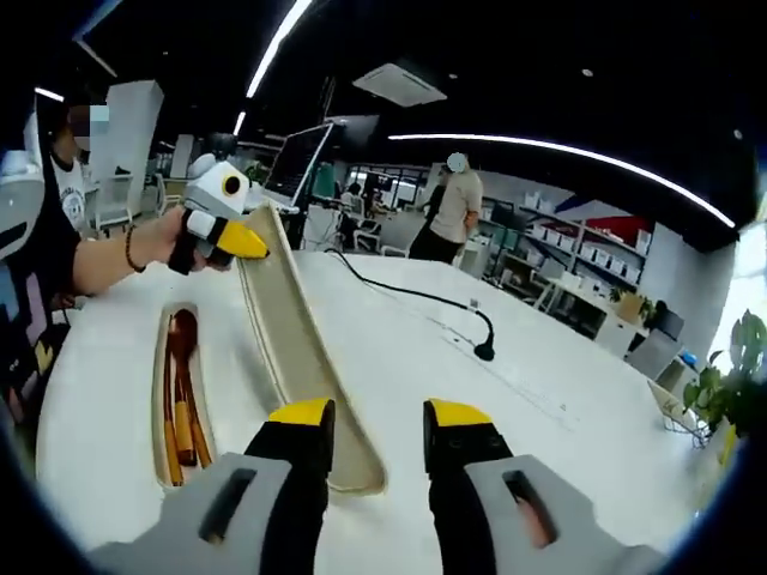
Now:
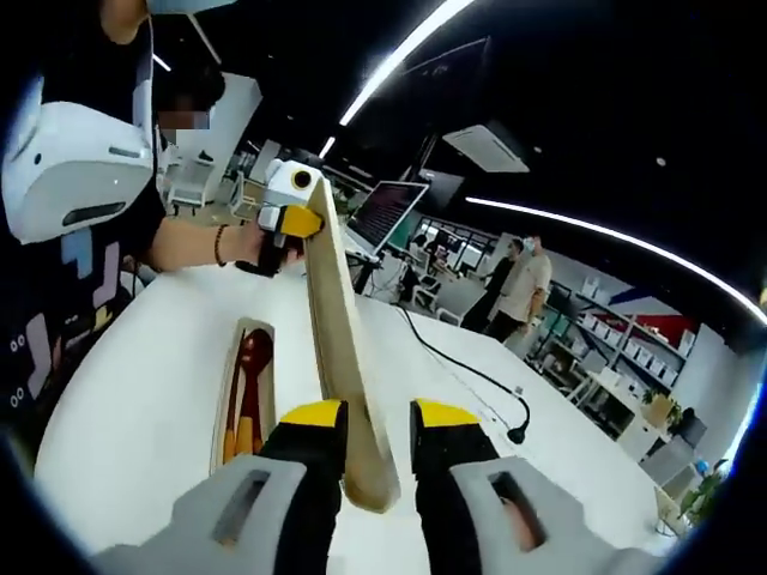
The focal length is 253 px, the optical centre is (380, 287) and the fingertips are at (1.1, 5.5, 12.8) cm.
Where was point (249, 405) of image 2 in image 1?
[183, 391]
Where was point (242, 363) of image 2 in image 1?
[172, 350]
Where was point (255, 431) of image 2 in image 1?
[191, 416]
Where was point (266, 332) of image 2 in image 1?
[190, 312]
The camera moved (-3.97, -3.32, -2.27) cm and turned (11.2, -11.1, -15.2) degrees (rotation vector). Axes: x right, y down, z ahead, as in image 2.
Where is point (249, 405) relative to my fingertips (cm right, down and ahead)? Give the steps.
In image 1: (183, 391)
Lens distortion: too large to triangulate
Estimated depth: about 19.7 cm
Right of the camera: about -12.3 cm
Down from the camera: about 11.1 cm
From the fingertips = (right, down, depth) - fingertips = (-12.3, 11.1, 19.7) - (1.1, 5.5, 12.8) = (-13.4, 5.6, 6.9) cm
Would the fingertips close on that exact spot? no
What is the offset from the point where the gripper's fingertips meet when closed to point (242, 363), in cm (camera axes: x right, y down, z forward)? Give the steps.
In image 1: (172, 350)
Lens distortion: too large to triangulate
Estimated depth: about 24.2 cm
Right of the camera: about -15.3 cm
Down from the camera: about 8.5 cm
From the fingertips = (right, down, depth) - fingertips = (-15.3, 8.5, 24.2) - (1.1, 5.5, 12.8) = (-16.4, 3.0, 11.4) cm
Would the fingertips close on that exact spot? no
